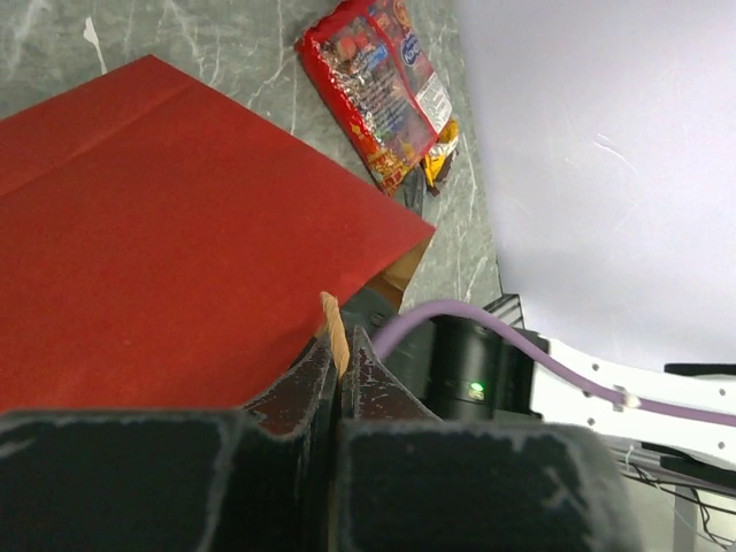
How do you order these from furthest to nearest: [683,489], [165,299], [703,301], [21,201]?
[683,489]
[703,301]
[21,201]
[165,299]

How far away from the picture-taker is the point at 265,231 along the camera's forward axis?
237 millimetres

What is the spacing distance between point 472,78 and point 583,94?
0.686 feet

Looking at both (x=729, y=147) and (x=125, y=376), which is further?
(x=729, y=147)

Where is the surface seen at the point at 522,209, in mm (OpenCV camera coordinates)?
(291, -130, 840)

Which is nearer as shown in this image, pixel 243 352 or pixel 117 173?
pixel 243 352

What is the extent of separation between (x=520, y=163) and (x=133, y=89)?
67.6 cm

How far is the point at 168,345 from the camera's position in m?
0.193

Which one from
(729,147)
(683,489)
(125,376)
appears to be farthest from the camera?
(683,489)

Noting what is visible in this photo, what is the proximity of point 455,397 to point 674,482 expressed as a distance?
72.6cm

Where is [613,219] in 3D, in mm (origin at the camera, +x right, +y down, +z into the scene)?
(407, -99, 737)

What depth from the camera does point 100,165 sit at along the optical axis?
0.262 m

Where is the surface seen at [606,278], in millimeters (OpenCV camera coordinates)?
(413, -1, 771)

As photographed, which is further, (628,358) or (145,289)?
(628,358)

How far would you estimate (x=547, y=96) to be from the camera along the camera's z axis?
2.471 ft

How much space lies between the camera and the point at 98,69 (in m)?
0.387

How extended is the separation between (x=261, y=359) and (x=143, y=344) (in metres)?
0.051

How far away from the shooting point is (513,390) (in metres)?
0.272

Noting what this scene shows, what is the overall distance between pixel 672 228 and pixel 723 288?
11.2 cm

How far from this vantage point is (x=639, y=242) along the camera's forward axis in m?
0.719

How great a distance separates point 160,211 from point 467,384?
19.8cm

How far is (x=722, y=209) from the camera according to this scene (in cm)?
63.3

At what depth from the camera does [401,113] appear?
0.585 meters
